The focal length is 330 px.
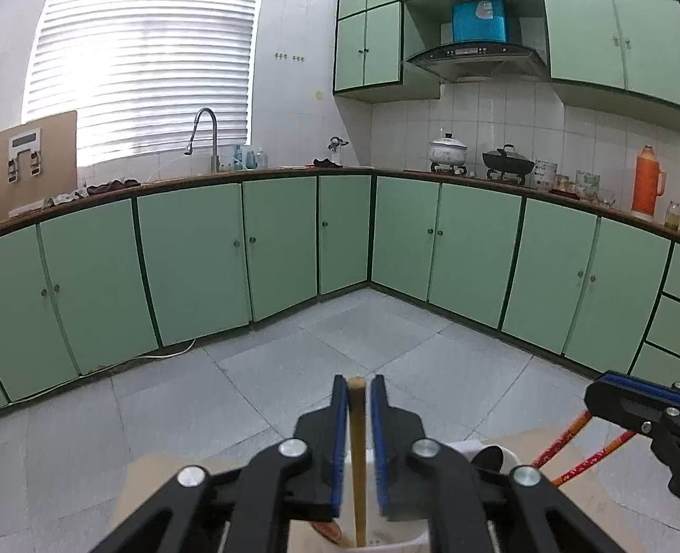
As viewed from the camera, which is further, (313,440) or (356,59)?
(356,59)

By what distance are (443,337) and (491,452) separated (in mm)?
1485

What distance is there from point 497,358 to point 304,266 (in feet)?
3.67

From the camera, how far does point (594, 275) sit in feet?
3.67

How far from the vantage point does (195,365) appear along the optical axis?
132.7cm

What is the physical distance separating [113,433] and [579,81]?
242.8cm

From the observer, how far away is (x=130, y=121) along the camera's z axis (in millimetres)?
1399

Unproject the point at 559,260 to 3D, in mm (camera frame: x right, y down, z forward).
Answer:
(985, -97, 1240)

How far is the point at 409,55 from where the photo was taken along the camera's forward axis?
1752 millimetres

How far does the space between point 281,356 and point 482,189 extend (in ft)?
4.10

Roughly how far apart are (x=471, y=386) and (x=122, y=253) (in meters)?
1.55

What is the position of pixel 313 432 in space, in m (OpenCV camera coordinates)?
(-0.008, 0.045, 0.088)

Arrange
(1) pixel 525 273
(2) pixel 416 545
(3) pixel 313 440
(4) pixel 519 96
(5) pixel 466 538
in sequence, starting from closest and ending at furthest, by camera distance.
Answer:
(5) pixel 466 538, (3) pixel 313 440, (2) pixel 416 545, (1) pixel 525 273, (4) pixel 519 96

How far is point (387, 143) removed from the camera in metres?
2.53

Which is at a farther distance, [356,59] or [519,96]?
[356,59]

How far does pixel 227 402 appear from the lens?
1.12 metres

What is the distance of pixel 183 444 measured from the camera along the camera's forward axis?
898 mm

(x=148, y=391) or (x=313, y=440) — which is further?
(x=148, y=391)

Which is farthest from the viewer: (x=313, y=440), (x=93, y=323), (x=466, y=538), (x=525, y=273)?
(x=525, y=273)

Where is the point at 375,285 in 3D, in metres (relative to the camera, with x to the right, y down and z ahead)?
(0.247, 0.057, 2.249)

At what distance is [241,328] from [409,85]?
180.1 cm

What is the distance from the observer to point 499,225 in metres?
1.44

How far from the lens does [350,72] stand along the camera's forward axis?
6.737 ft
